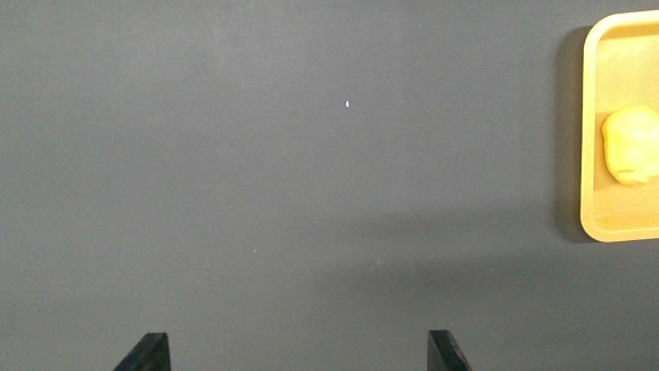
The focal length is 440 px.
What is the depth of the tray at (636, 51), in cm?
51.6
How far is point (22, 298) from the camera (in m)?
0.582
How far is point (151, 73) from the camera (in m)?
0.526
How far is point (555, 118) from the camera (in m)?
0.532
